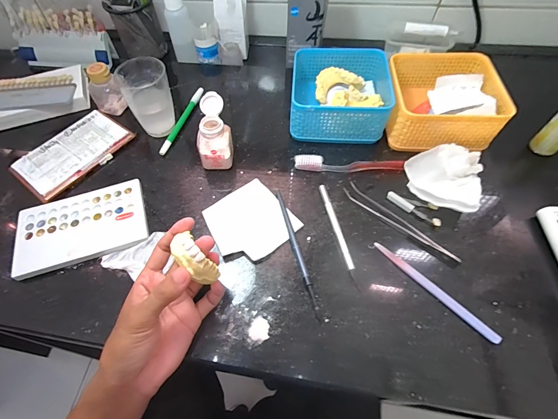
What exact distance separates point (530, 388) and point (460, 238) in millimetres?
150

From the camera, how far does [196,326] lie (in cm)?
30.3

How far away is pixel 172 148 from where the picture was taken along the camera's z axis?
451 millimetres

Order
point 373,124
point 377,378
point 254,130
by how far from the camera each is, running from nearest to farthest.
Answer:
1. point 377,378
2. point 373,124
3. point 254,130

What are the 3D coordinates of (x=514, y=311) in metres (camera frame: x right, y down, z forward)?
(0.234, 0.102, 0.335)

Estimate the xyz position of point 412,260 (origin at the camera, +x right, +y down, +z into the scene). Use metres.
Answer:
(0.147, 0.057, 0.362)

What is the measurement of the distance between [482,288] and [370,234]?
122mm

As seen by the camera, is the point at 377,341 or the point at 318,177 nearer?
the point at 377,341

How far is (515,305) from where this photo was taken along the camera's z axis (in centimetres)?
33.8

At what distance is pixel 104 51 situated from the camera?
0.53 metres

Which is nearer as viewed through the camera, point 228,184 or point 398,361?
point 398,361

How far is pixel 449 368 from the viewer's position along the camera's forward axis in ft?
1.00

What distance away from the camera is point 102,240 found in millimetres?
357

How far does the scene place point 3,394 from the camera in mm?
907

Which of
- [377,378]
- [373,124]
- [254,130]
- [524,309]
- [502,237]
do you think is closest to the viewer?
[377,378]

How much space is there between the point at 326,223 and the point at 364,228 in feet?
0.15

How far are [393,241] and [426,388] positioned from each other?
5.84 inches

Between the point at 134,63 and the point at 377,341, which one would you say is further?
the point at 134,63

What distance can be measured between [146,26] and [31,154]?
302 millimetres

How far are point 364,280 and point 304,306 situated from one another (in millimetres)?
71

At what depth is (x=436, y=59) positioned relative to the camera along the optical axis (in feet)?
1.55

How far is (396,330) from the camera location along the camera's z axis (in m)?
0.32

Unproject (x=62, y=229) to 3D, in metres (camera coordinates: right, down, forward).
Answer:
(-0.268, 0.024, 0.364)
